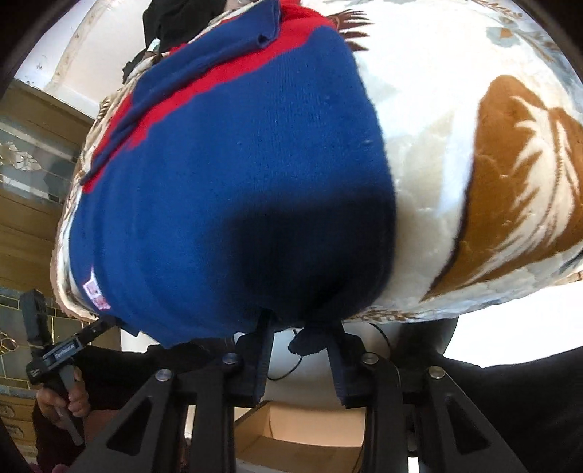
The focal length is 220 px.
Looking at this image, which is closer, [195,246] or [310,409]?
[195,246]

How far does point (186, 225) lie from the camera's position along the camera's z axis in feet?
0.314

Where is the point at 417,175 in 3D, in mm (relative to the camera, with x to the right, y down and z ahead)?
(43, -29, 67)

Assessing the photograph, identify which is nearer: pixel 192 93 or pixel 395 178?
pixel 395 178

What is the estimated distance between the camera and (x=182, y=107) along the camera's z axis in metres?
0.103

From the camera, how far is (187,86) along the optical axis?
11.7cm

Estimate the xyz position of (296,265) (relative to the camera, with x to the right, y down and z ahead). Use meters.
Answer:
(0.000, 0.003, 0.085)

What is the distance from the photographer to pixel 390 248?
0.265 ft

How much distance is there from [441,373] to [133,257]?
0.172 m

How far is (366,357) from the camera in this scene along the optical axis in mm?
77

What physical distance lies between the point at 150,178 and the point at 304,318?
0.380 ft

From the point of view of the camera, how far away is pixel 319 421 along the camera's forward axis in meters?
0.416

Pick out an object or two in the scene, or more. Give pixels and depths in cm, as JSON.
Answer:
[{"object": "cardboard box", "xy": [292, 429], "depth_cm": 43.2}]

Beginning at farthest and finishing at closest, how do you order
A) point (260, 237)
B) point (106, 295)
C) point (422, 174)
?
1. point (106, 295)
2. point (260, 237)
3. point (422, 174)

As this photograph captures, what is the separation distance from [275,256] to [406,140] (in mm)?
66

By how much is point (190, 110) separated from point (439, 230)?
139 mm

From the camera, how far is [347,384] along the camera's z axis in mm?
69

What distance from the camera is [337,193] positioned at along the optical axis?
7.5 cm
